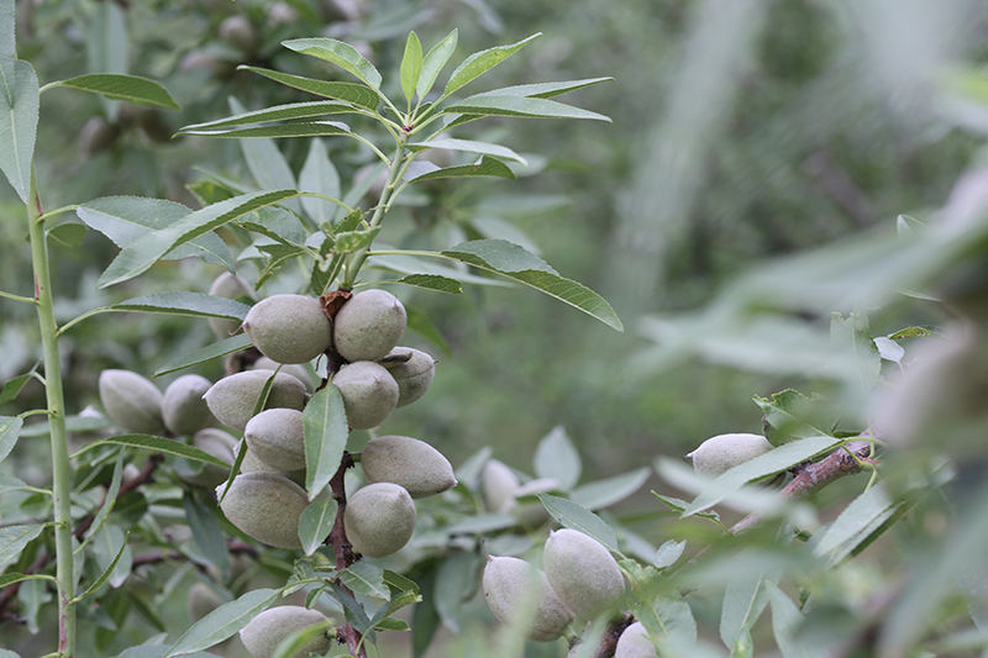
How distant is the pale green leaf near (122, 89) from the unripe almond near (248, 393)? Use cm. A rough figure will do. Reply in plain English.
The unripe almond near (248, 393) and the pale green leaf near (122, 89) are 14 cm apart.
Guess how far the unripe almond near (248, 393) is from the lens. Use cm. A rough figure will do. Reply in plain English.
Measured from the camera, the unripe almond near (248, 393) is 40 cm away.
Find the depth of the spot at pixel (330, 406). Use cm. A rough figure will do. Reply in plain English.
From where the picture was taken, the spot at pixel (330, 406) is about 37 cm away.
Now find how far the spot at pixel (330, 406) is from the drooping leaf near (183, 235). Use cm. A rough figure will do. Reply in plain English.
The 3D distance between the drooping leaf near (183, 235) and the spot at pixel (330, 406) comes to 7 cm.
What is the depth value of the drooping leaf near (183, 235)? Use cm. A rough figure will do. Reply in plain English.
In this image, the depth of the drooping leaf near (183, 235) is roughly 35 cm.
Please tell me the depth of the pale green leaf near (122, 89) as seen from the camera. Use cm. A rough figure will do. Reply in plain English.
From the viewpoint of this photo, the pale green leaf near (122, 89) is 45 cm away.
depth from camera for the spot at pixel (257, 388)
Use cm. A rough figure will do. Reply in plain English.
The estimated depth of the spot at pixel (257, 388) from the camera is 40 cm.
